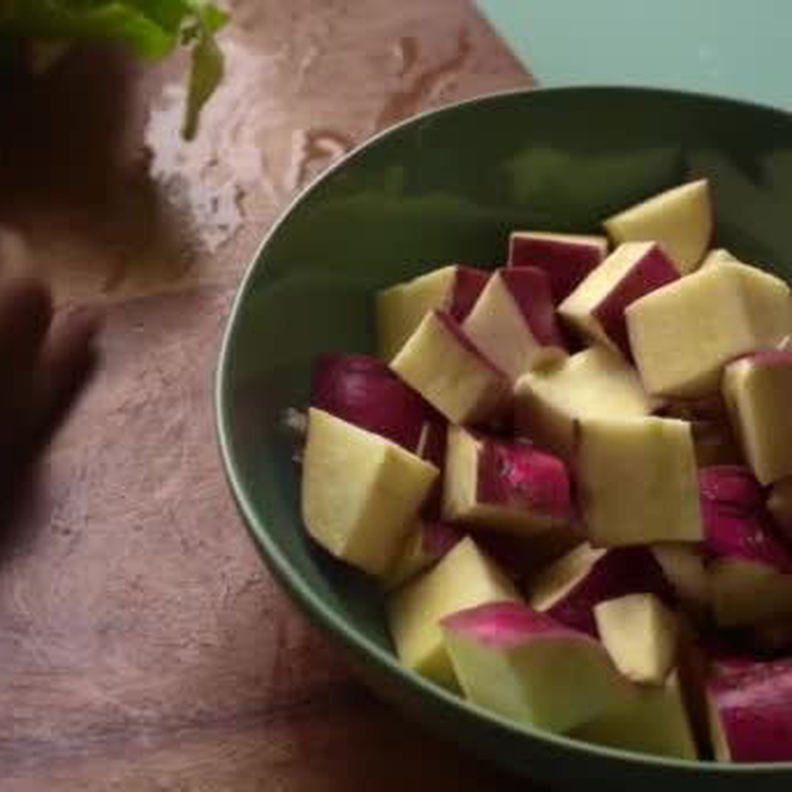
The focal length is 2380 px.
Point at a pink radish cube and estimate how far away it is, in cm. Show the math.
Position in the image: (531, 668)
Edge pixels: (443, 628), (624, 705)
Apparent size = sqrt((624 - 443)**2 + (705 - 628)**2) = 197 px
Actual size ~ 3.8 cm
Distance from the camera = focal length * actual size / apparent size = 2380 * 3.8 / 197 = 45.9 cm
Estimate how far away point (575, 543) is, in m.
0.505
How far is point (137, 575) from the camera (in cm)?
53.5
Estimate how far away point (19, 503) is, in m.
0.550
